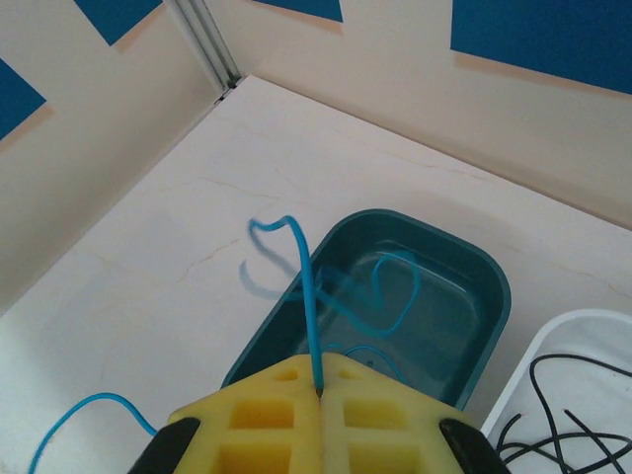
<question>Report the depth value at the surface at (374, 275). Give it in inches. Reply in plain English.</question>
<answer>The estimated depth of the surface at (374, 275) from the camera is 15.5 inches.</answer>
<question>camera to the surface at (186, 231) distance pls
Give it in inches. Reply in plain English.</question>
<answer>The surface at (186, 231) has a depth from the camera of 19.3 inches.</answer>
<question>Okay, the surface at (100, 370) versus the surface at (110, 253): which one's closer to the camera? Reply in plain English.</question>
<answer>Of the surface at (100, 370) and the surface at (110, 253), the camera is closer to the surface at (100, 370).</answer>
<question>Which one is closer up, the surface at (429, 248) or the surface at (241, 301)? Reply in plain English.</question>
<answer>From the camera's viewpoint, the closer of the surface at (429, 248) and the surface at (241, 301) is the surface at (429, 248).</answer>
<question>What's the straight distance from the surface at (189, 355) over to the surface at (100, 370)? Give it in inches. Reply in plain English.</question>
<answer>The actual distance between the surface at (189, 355) and the surface at (100, 370) is close to 4.3 inches.</answer>
